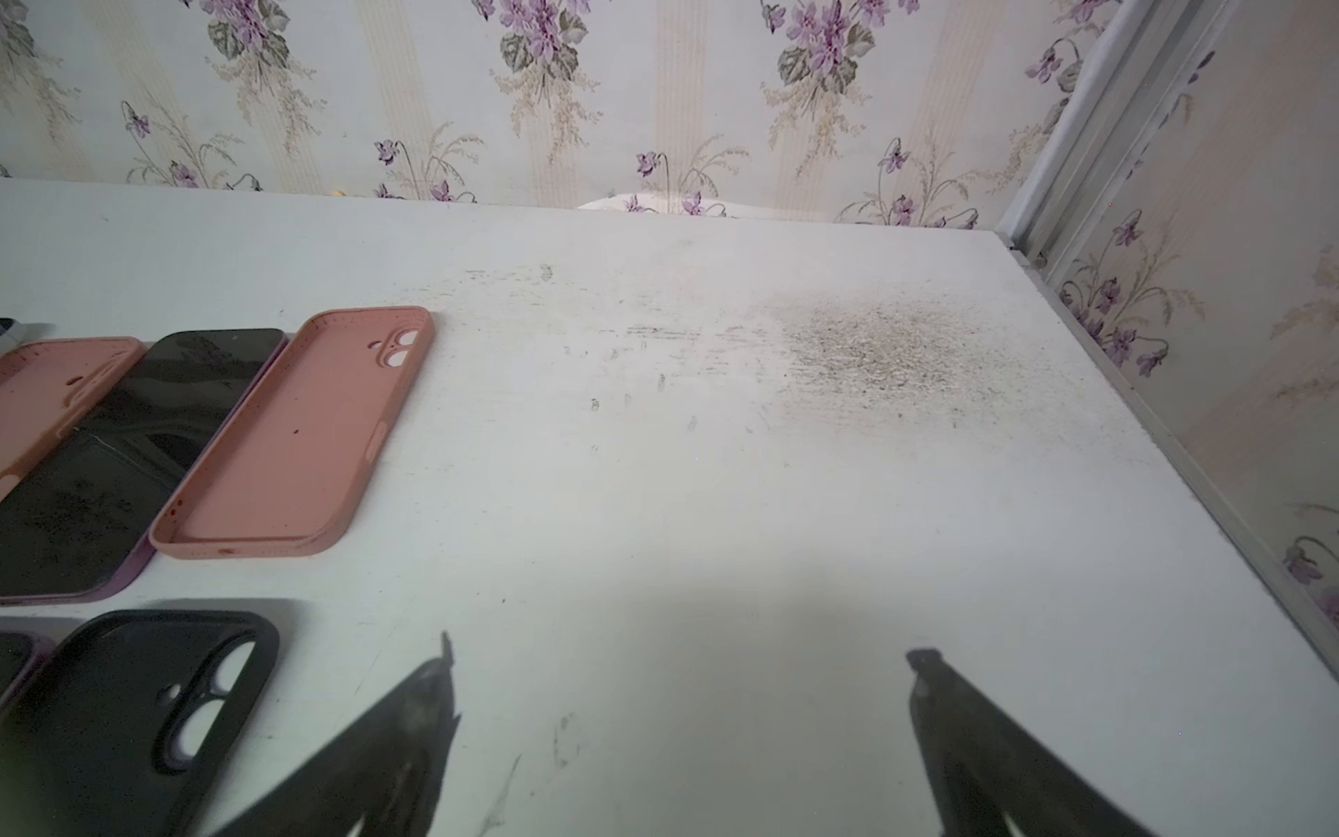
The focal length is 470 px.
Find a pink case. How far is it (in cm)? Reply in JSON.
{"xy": [272, 489], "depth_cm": 21.5}
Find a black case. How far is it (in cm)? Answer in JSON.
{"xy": [141, 789], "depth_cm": 14.2}
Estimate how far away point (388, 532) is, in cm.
20.3
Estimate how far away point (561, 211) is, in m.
0.401
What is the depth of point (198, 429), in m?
0.231
